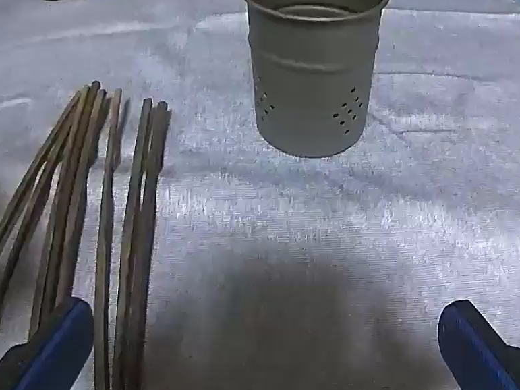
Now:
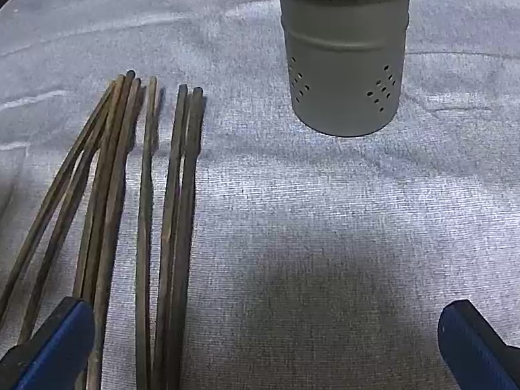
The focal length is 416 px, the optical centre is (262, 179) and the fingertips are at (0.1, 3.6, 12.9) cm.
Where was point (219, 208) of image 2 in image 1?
[179, 227]
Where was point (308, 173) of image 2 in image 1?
[270, 194]
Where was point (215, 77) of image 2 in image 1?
[181, 91]
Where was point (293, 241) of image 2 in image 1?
[252, 264]
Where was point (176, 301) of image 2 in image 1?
[135, 322]
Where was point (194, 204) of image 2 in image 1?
[155, 222]
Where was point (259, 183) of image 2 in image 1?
[220, 203]
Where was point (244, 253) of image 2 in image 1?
[203, 275]
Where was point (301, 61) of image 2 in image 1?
[267, 80]
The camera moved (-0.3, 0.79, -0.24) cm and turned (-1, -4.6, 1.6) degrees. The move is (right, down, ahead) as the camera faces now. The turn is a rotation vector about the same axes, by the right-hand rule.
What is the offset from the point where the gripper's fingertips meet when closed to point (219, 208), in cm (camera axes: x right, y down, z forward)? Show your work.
Match in image 1: (179, 227)
Lens distortion: too large to triangulate
Depth ~ 23.9 cm
Right of the camera = (x - centre x) * depth / focal length = (219 - 262) * 23.9 / 416 = -2.5 cm
Down from the camera = (y - centre y) * depth / focal length = (208 - 179) * 23.9 / 416 = 1.7 cm
Offset = (right, down, depth) - fingertips = (-2.5, 1.7, 23.9) - (0.1, 3.6, 12.9) = (-2.6, -1.9, 11.0) cm
Between the fingers? no
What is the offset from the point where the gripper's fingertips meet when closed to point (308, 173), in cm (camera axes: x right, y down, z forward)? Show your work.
Match in image 1: (270, 194)
Lens distortion: small
With the camera's turn undone = (270, 194) rotated by (1, 4.6, -1.6) degrees = (304, 186)
Disparity in y = 186 - 173 = 13 px
Pixels from centre = 186 - 179 = 7 px
Depth = (focal length * move down - pixels from centre * move ahead) / disparity = (416 * 0.79 - 7 * (-0.24)) / 13 = (328.64 - (-1.68)) / 13 = 330.32 / 13 = 25.4 cm
Right of the camera = (x - centre x) * depth / focal length = (308 - 262) * 25.4 / 416 = 2.8 cm
Down from the camera = (y - centre y) * depth / focal length = (173 - 179) * 25.4 / 416 = -0.4 cm
Offset = (right, down, depth) - fingertips = (2.8, -0.4, 25.4) - (0.1, 3.6, 12.9) = (2.7, -4.0, 12.5) cm
Between the fingers? no
